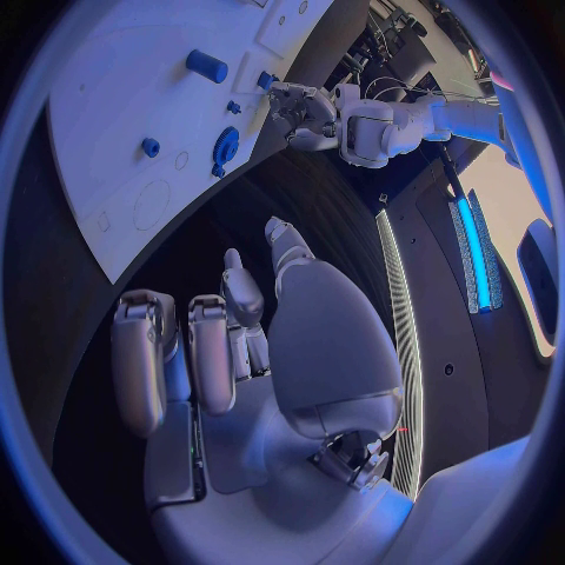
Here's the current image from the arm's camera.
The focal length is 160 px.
camera range to the point at (246,117) = 22.8 centimetres
Euclidean distance the gear near (225,146) to the point at (246,117) = 6.8 centimetres
the gear near (225,146) z distance from camera = 22.2 centimetres
the point at (405,252) to the point at (157,164) depth separation = 178.6 centimetres
